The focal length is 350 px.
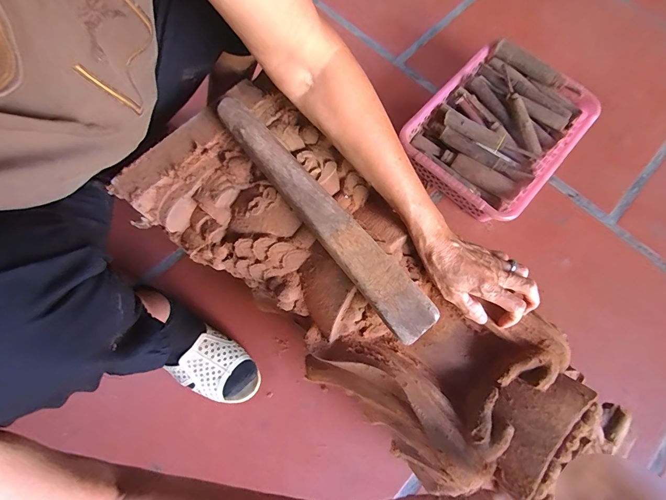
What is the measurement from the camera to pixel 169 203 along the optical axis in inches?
16.48

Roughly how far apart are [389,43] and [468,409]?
0.746 metres

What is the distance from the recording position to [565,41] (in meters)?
0.838

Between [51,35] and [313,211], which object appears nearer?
[51,35]

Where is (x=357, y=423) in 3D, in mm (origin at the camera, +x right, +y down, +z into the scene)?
(37, 264, 535)

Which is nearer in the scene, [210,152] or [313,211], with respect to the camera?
[313,211]

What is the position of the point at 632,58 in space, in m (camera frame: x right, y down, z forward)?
(0.696, -0.447, 0.820)

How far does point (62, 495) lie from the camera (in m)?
0.206

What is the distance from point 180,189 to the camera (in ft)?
1.377

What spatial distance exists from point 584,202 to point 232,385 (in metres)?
0.703

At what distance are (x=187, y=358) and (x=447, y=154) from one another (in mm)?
533

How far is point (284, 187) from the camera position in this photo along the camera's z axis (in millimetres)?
379

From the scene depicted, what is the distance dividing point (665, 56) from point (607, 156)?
0.333 m

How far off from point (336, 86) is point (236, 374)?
0.418 m

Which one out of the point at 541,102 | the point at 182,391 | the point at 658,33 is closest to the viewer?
the point at 182,391

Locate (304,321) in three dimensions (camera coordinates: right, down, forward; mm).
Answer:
(-40, 98, 486)

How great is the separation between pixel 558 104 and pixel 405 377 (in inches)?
21.83

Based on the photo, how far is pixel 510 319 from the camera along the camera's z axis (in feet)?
1.350

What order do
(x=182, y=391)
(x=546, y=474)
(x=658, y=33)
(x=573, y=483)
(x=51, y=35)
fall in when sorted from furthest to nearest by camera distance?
(x=658, y=33), (x=182, y=391), (x=573, y=483), (x=546, y=474), (x=51, y=35)

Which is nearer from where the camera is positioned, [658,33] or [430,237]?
[430,237]

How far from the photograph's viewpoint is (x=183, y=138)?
419mm

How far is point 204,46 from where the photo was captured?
1.444 feet

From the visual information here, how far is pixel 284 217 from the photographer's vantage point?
0.417 m
